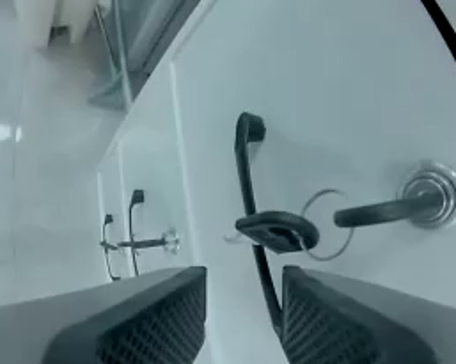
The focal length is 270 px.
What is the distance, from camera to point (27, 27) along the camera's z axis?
509mm

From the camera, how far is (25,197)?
1.685 ft

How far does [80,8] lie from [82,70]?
0.539 ft

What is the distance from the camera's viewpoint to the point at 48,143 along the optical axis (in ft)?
1.830

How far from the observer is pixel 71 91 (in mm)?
604

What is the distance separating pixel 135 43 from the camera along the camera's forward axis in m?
0.555

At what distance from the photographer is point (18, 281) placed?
476 millimetres

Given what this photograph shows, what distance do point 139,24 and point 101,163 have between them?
329 millimetres

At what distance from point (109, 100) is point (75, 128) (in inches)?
4.43

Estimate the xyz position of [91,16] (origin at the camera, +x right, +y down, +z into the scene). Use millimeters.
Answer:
(-357, -410, 567)

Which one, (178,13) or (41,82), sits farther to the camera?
(41,82)

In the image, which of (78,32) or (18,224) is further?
(78,32)

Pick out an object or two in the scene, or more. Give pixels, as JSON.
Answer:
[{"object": "key", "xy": [275, 233]}, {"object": "lock", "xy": [435, 197]}, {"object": "thin black handle", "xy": [243, 162]}, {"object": "drawer", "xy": [382, 91]}]

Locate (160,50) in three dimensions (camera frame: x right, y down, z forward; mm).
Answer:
(-169, -318, 600)

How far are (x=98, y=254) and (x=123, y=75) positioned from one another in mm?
418

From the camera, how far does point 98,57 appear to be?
65.0 centimetres

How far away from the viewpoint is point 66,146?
22.82 inches
